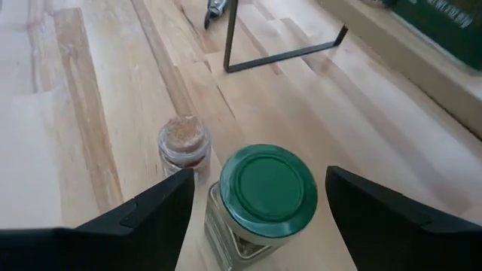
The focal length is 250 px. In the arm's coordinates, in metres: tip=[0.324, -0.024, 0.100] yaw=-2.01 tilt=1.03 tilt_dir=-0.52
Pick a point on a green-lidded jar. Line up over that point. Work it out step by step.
Green-lidded jar: pixel (263, 202)
Where the gripper would land: (263, 178)
Gap right in the picture ≈ -0.001 m
Gap up in the picture ≈ -0.012 m
Picture right, in the arm's axes = (cos(yaw), sin(yaw)) = (cos(-2.01), sin(-2.01)) = (-0.425, -0.905)
Picture up, in the arm's axes = (-sin(yaw), cos(yaw)) = (0.905, -0.425)
Move = gap right · picture right + gap up · picture up = -0.001 · (-0.425, -0.905) + (-0.012) · (0.905, -0.425) = (-0.010, 0.006) m
New position = tip + move = (0.324, -0.024) + (-0.010, 0.006) = (0.314, -0.018) m
Distance to move = √((-0.010)² + 0.006²) = 0.012 m
Lined up already (within 0.02 m)? 0.012 < 0.02, so yes
